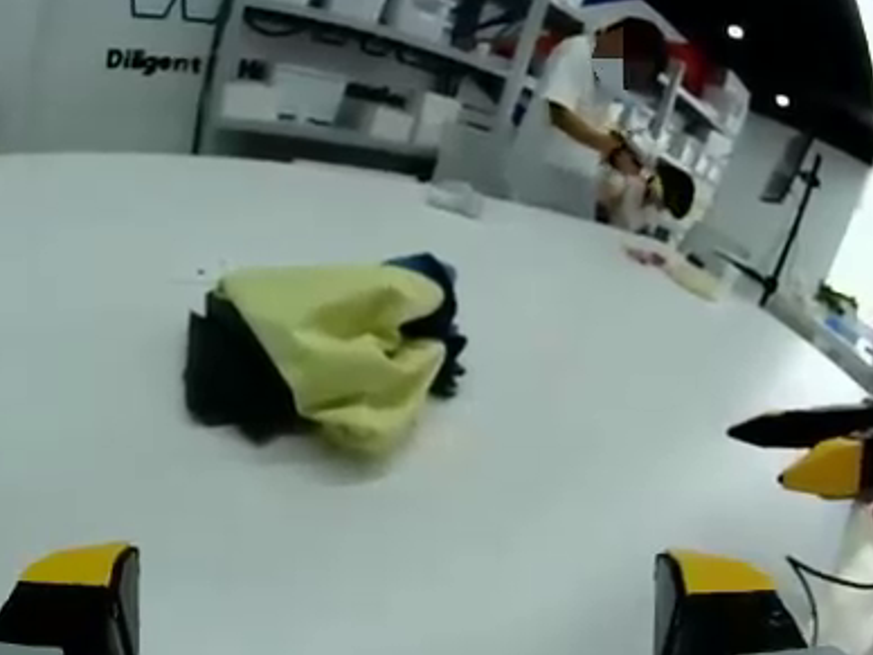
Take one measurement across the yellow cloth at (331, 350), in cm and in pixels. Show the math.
Real span ≈ 12.2 cm
Endpoints: (331, 266), (331, 440)
Apparent span = 440 − 266 = 174 px
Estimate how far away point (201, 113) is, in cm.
223.5
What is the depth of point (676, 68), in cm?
279.7
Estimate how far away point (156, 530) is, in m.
0.22
